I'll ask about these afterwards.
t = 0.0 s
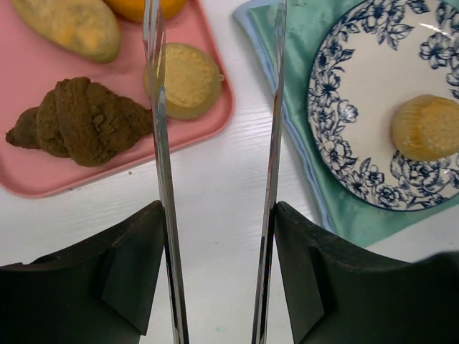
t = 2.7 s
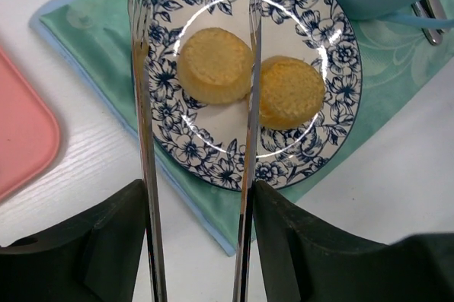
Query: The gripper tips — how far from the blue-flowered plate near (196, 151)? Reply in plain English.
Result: The blue-flowered plate near (196, 151) is 11.4 centimeters away.
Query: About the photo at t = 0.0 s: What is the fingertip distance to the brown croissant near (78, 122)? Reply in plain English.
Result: It's 13.0 centimeters.
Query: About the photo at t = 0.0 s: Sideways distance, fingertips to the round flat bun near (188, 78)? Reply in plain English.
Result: About 2.9 centimeters left.
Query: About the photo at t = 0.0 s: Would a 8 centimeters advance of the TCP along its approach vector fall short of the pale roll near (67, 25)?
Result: yep
